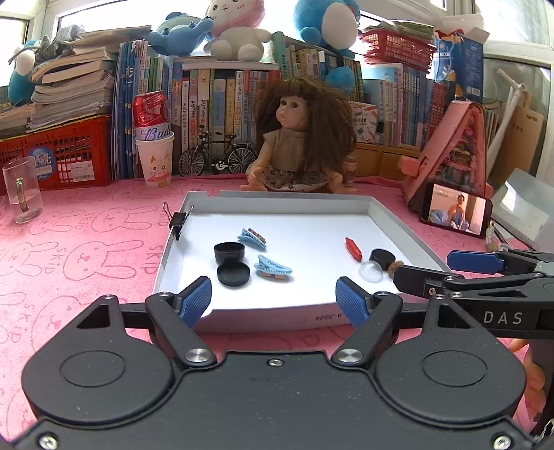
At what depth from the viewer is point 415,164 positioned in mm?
469

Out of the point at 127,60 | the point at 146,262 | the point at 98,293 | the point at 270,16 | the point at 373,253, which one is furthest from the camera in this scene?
the point at 270,16

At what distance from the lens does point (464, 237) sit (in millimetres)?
392

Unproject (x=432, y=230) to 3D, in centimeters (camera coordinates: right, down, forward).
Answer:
(28.6, 2.1, 41.0)

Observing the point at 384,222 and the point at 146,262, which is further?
the point at 384,222

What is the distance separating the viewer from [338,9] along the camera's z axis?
1.513 ft

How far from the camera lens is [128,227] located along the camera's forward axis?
0.325 meters

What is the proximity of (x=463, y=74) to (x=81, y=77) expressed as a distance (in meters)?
0.988

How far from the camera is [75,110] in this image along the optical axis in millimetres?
362

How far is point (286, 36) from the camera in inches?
19.64

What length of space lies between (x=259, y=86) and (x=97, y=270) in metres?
0.467

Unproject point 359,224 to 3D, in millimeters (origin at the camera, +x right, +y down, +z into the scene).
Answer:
(133, 10, 395)

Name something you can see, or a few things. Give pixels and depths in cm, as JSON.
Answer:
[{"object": "black lid", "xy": [234, 274], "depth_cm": 25.4}, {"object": "black pot", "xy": [229, 251], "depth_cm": 27.7}, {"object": "white tray", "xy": [277, 320], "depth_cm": 19.3}]

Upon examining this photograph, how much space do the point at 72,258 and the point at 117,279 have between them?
86 mm

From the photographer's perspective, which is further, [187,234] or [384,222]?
[384,222]

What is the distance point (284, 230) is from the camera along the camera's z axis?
1.174ft

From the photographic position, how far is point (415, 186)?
460 mm

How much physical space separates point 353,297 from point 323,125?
14.78 inches
